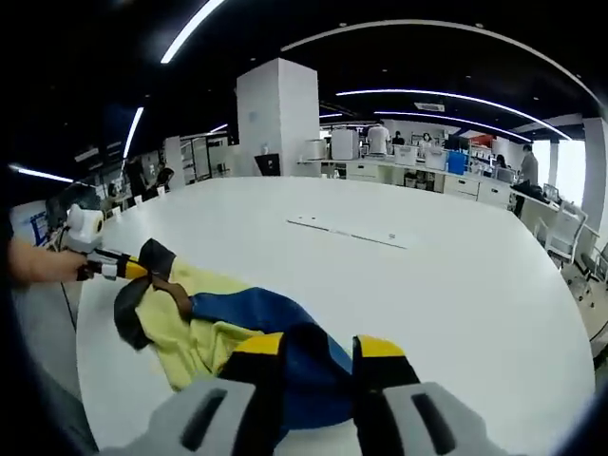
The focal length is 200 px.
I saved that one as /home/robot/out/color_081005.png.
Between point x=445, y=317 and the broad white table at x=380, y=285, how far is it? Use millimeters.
104
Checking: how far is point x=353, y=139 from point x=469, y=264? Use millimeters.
2366
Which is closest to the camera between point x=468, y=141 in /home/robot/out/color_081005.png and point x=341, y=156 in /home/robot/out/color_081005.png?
point x=341, y=156 in /home/robot/out/color_081005.png
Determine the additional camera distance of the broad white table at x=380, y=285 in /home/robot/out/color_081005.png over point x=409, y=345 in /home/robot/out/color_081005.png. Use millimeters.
94
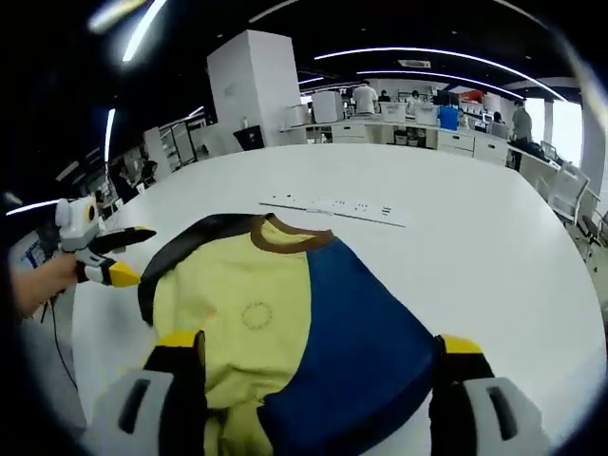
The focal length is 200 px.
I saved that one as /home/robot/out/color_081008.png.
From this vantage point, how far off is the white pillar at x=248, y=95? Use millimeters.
2131
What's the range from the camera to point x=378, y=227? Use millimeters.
287
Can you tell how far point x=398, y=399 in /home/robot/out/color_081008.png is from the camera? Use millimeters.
101
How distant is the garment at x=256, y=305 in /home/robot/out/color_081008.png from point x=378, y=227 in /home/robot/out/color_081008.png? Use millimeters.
200
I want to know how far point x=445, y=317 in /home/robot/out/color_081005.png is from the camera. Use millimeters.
197
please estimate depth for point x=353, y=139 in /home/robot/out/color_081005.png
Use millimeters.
2231
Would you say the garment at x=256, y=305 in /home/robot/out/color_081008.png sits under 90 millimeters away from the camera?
No
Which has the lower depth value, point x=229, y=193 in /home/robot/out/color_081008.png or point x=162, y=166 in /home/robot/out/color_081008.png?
point x=229, y=193 in /home/robot/out/color_081008.png
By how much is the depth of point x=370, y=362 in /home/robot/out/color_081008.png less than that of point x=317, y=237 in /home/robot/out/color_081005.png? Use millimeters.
285
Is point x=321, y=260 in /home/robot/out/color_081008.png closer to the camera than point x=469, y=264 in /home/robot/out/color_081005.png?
Yes
